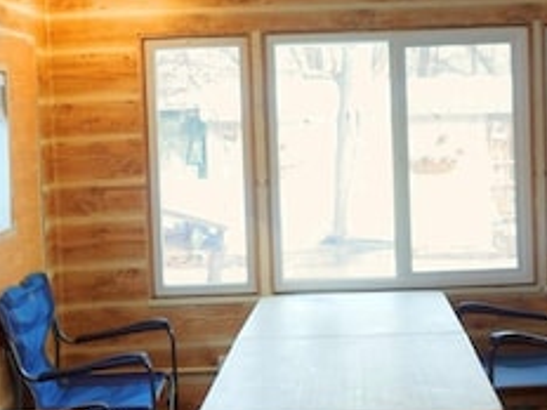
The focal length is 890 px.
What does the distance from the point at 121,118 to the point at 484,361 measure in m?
1.81

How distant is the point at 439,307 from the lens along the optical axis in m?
3.23

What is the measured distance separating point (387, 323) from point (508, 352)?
0.81 metres

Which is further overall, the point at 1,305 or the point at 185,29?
the point at 185,29

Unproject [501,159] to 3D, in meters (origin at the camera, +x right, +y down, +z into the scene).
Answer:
(0.97, -0.20, 3.72)

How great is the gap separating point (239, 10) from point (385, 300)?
1.34 m

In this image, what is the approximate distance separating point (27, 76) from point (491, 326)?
2.16 m

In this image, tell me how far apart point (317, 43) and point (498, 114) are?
822mm

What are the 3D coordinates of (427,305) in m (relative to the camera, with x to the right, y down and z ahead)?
(0.57, 0.37, 3.27)

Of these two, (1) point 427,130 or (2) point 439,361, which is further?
(1) point 427,130

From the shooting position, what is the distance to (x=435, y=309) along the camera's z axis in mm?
3193

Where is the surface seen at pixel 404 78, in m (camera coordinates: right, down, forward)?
(0.56, -0.53, 3.70)

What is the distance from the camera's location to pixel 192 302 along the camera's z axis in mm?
3810

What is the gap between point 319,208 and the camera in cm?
380

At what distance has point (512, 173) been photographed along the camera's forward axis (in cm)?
372

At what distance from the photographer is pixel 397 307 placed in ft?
10.7

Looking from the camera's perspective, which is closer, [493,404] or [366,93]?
[493,404]

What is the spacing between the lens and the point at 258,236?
3.79 metres

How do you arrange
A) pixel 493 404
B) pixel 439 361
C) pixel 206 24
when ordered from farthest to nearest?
pixel 206 24, pixel 439 361, pixel 493 404

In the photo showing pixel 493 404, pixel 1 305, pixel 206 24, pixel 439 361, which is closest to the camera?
pixel 493 404

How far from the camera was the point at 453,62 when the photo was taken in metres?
3.69

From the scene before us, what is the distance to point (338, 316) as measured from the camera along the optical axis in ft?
10.4

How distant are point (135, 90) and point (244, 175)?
0.58 m
